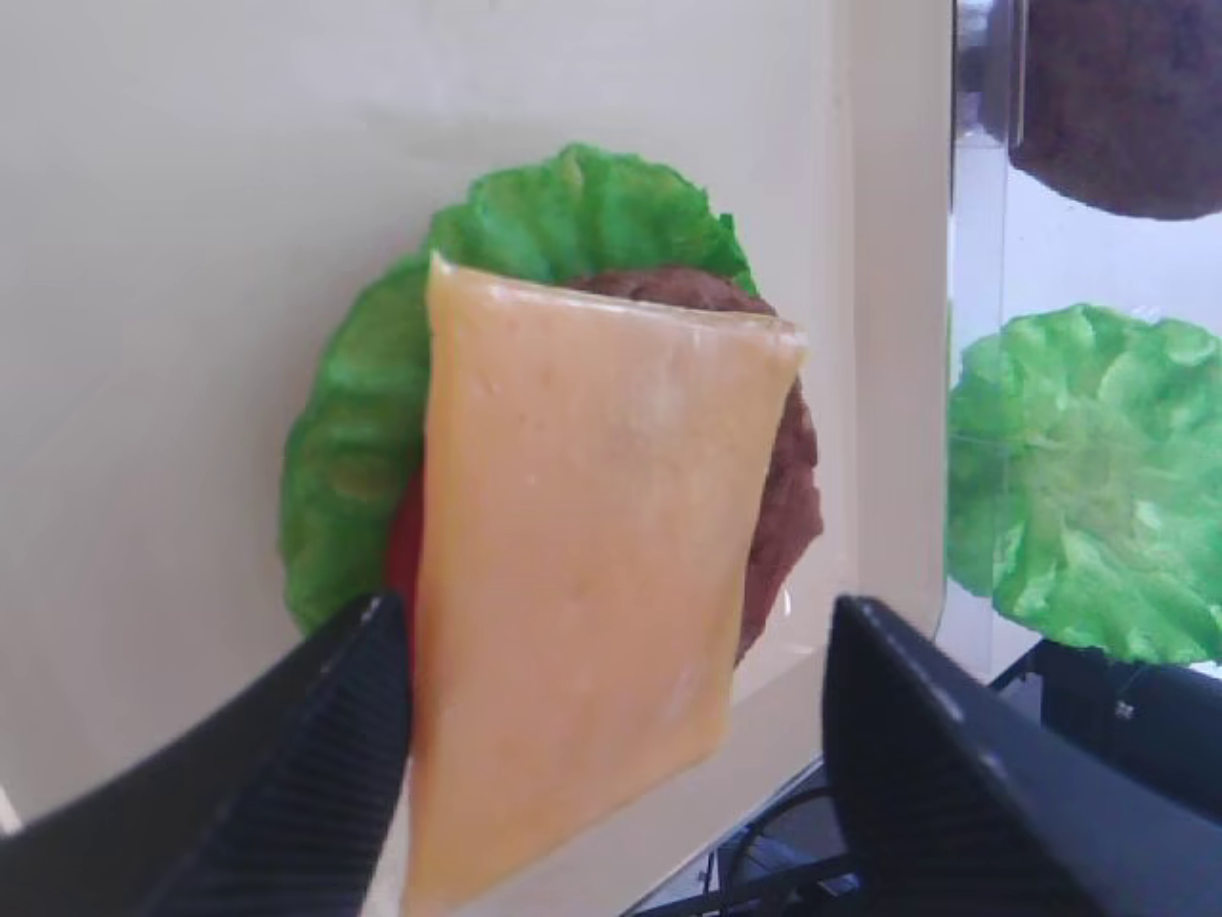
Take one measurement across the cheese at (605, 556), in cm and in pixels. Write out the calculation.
Actual size ~ 7.9 cm
Opposite edges: (594, 825), (617, 298)
Size in pixels = sqrt((617 - 594)**2 + (825 - 298)**2) = 528 px
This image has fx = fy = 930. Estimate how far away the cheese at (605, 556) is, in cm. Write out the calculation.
Depth = focal length * actual size / size in pixels = 930 * 7.9 / 528 = 13.9 cm
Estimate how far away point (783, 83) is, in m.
0.228
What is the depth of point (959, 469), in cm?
29.2
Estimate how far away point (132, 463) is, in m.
0.151
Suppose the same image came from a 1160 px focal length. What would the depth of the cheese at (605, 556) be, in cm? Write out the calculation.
Depth = focal length * actual size / size in pixels = 1160 * 7.9 / 528 = 17.4 cm
